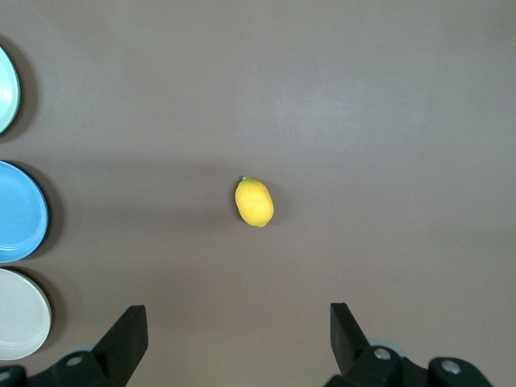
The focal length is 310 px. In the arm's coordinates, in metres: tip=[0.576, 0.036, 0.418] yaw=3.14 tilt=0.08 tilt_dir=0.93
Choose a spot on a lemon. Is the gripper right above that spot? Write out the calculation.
Lemon: at (253, 199)
Spot straight below the gripper: (261, 192)
Gap right in the picture ≈ -0.013 m
Gap up in the picture ≈ -0.011 m
Picture right, in the arm's axes = (cos(yaw), sin(yaw)) = (cos(3.14), sin(3.14)) = (-1.000, 0.002)
Picture up, in the arm's axes = (-sin(yaw), cos(yaw)) = (-0.002, -1.000)
Move = gap right · picture right + gap up · picture up = -0.013 · (-1.000, 0.002) + (-0.011) · (-0.002, -1.000) = (0.013, 0.011) m
Target = tip + move = (0.576, 0.036) + (0.013, 0.011) = (0.589, 0.047) m
Distance to move = √(0.013² + 0.011²) = 0.017 m
Lined up (within 0.02 m)? 0.017 < 0.02, so yes
